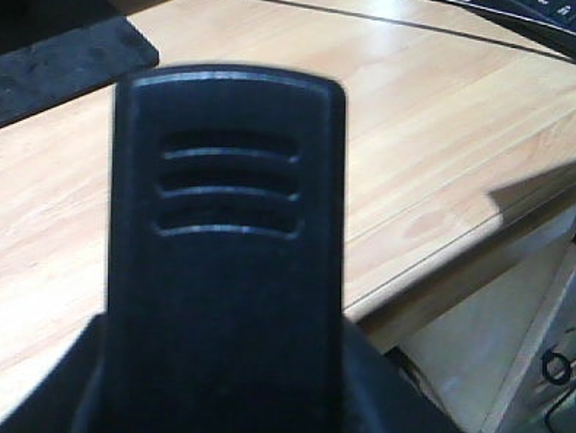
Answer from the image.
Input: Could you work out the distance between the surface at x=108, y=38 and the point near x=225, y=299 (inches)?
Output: The distance is about 24.1in.
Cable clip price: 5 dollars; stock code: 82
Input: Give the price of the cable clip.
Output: 5 dollars
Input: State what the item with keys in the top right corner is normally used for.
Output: It is used for typing on a computer.
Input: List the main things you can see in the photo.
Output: dark ridged object, wooden desk, keyboard, cables
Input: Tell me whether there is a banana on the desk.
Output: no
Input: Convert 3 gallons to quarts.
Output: 12 quarts
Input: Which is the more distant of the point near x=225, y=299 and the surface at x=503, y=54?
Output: The surface at x=503, y=54, I'd say.
